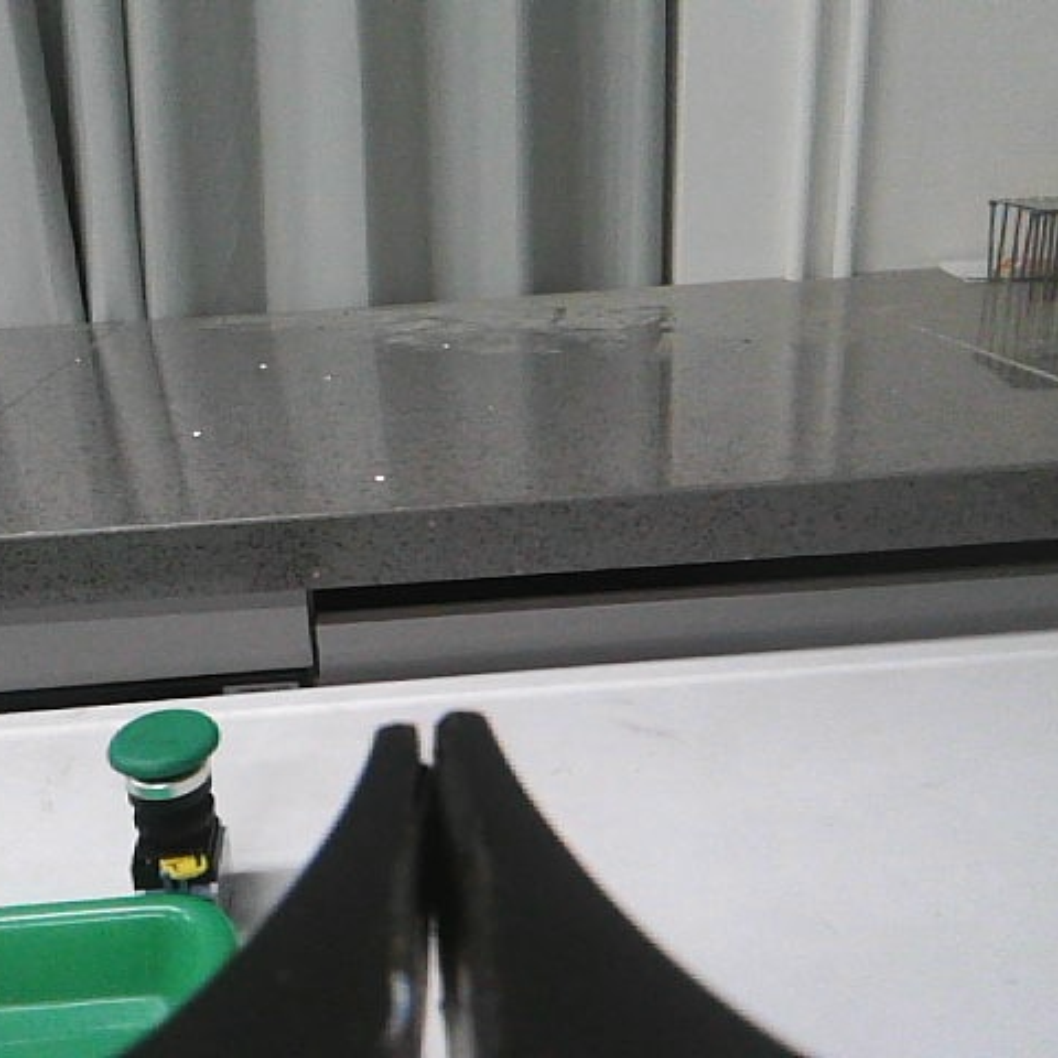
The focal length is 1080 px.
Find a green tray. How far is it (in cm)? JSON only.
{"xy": [47, 979], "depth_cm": 37.1}
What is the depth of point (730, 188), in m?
1.10
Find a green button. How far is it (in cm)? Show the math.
Pixel: (170, 743)
Edges: (111, 746), (217, 746)
Size in the image = 217 - 111 = 106 px
Actual size ~ 3.7 cm
Distance from the camera = focal length * actual size / size in the image = 1080 * 3.7 / 106 = 37.7 cm
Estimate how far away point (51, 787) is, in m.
0.49
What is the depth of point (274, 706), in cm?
54.9
